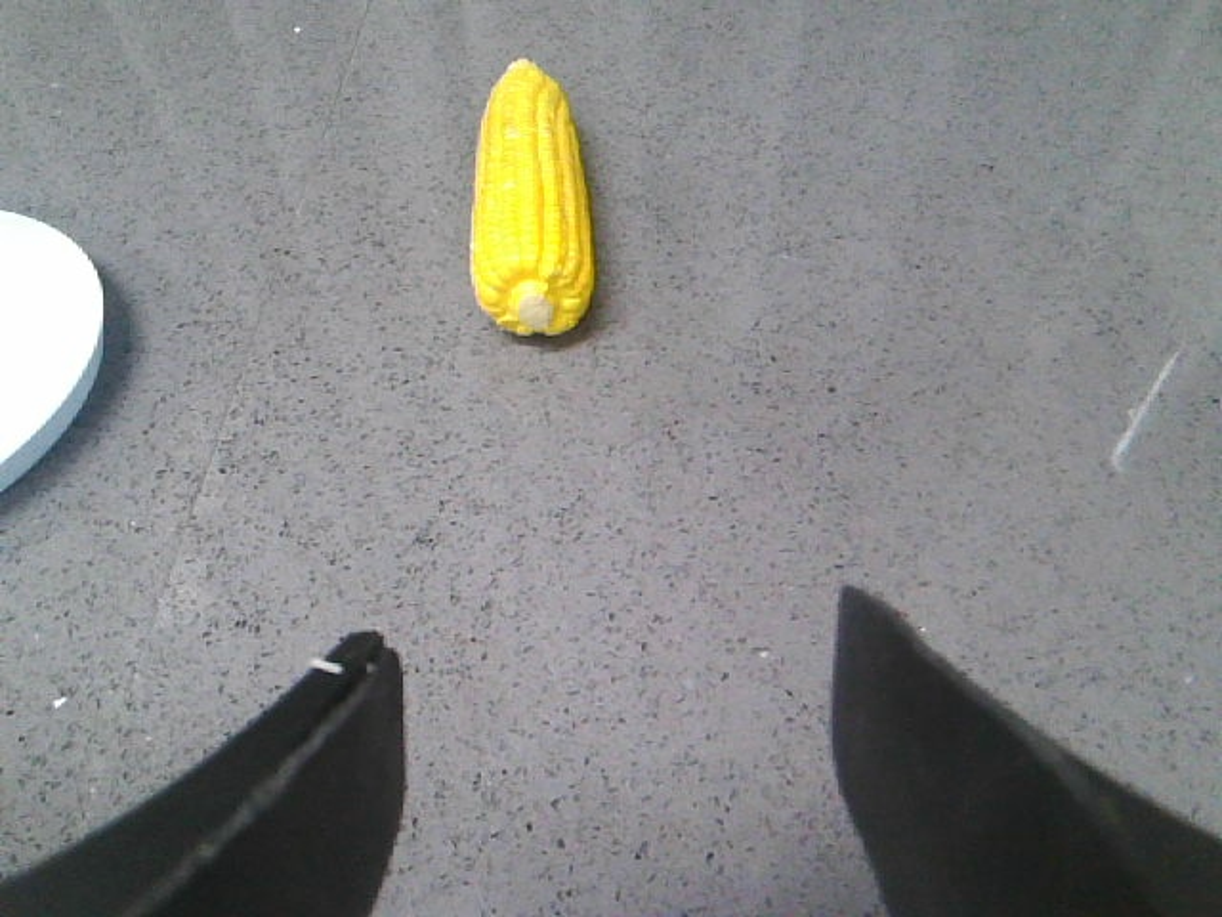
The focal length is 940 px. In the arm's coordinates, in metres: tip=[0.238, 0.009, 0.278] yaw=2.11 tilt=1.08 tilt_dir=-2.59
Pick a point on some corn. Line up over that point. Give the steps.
Corn: at (529, 197)
Going straight down, the gripper lands: below the picture
Gap right in the picture ≈ -0.038 m
Gap up in the picture ≈ 0.270 m
Picture right, in the arm's axes = (cos(yaw), sin(yaw)) = (cos(2.11), sin(2.11)) = (-0.513, 0.858)
Picture up, in the arm's axes = (-sin(yaw), cos(yaw)) = (-0.858, -0.513)
Move = gap right · picture right + gap up · picture up = -0.038 · (-0.513, 0.858) + 0.270 · (-0.858, -0.513) = (-0.212, -0.171) m
Goal = tip + move = (0.238, 0.009) + (-0.212, -0.171) = (0.026, -0.162) m
Length of the move = √((-0.212)² + (-0.171)²) = 0.272 m
Lined up to begin with (within 0.02 m)? 0.272 ≥ 0.02, so no
